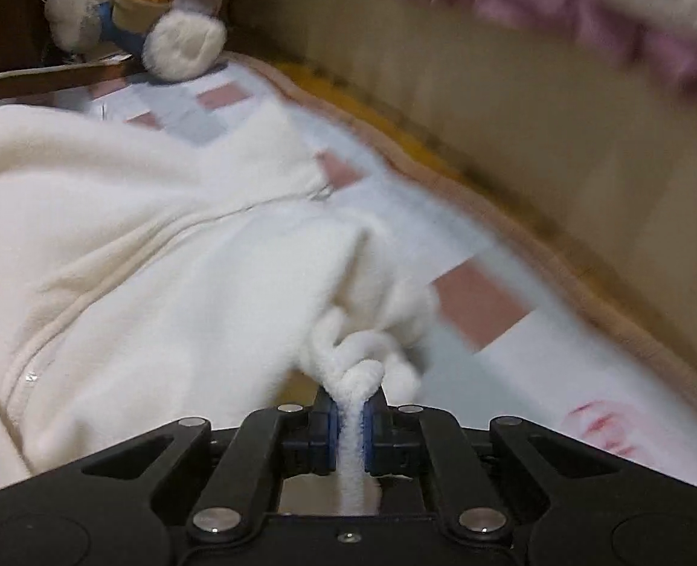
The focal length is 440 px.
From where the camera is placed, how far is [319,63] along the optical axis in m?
0.642

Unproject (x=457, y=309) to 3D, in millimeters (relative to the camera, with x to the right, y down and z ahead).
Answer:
(79, 19, 321)

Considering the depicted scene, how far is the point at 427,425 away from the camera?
0.299 feet

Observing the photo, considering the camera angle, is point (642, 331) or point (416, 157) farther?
point (416, 157)

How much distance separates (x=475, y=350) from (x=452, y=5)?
346mm

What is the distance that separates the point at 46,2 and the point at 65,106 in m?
0.203

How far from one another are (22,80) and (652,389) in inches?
33.48

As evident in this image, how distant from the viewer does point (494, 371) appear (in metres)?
0.285

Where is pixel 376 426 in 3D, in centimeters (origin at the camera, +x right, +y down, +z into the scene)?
(0.6, 3.2, 9.7)

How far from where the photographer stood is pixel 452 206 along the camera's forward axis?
409 millimetres

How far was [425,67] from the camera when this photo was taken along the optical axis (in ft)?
1.556

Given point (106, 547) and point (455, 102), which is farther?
point (455, 102)

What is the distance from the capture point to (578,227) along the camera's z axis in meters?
0.385

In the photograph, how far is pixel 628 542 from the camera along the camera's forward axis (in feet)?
0.152

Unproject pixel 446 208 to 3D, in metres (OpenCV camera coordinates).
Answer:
(0.090, -0.069, 0.407)

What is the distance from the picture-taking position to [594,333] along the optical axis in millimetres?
308

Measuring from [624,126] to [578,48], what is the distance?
0.078m

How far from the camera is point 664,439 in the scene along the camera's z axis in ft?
0.802

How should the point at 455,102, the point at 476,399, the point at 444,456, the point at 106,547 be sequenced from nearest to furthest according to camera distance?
the point at 106,547
the point at 444,456
the point at 476,399
the point at 455,102

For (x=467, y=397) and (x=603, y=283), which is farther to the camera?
(x=603, y=283)

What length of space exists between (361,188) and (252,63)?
15.48 inches

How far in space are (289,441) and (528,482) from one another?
4.9 cm

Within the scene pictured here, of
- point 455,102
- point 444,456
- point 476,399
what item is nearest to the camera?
point 444,456
